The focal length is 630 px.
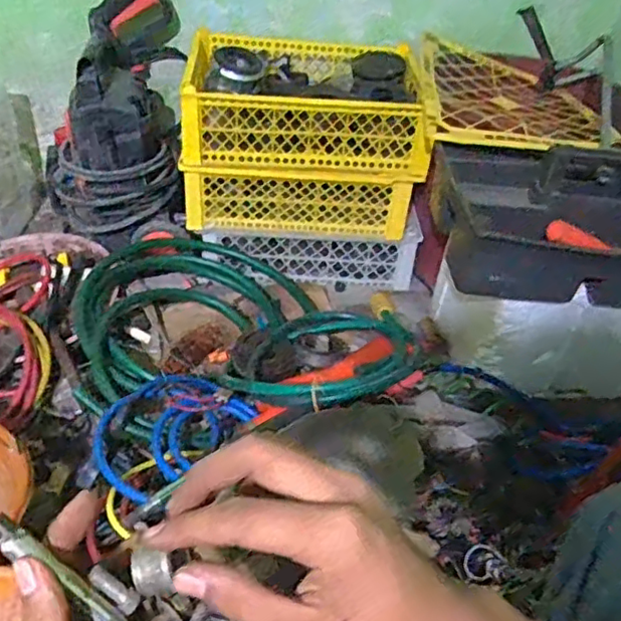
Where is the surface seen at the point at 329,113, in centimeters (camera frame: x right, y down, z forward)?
(3.0, -32.3, 103.6)

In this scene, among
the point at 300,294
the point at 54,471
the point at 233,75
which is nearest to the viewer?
the point at 54,471

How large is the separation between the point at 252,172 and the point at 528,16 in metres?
0.657

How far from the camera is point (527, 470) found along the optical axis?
909mm

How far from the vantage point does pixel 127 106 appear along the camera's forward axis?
3.779 feet

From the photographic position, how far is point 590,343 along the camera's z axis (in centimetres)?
102.8

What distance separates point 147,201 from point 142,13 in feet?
1.144

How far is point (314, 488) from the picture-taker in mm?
283

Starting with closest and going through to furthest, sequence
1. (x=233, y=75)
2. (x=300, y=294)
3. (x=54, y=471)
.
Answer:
(x=54, y=471) → (x=233, y=75) → (x=300, y=294)

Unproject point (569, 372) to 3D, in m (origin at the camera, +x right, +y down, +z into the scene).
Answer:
(0.446, 0.106, 1.089)

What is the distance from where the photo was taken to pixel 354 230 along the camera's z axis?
119.7 cm

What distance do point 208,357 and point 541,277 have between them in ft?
1.841

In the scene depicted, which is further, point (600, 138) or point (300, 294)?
point (300, 294)

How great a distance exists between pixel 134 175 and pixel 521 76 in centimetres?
76.5

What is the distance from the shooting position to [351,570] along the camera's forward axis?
10.19 inches

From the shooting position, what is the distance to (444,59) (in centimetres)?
118.3

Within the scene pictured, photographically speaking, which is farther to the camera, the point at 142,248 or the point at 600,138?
the point at 142,248

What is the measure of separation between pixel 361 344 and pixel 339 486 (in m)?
0.885

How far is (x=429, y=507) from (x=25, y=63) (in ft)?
3.853

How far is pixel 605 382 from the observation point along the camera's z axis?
1.083 meters

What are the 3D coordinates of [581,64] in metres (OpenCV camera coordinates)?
(0.474, -0.430, 1.107)

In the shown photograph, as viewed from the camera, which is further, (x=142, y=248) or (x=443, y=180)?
(x=142, y=248)

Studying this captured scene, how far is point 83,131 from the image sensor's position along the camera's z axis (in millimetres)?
1139
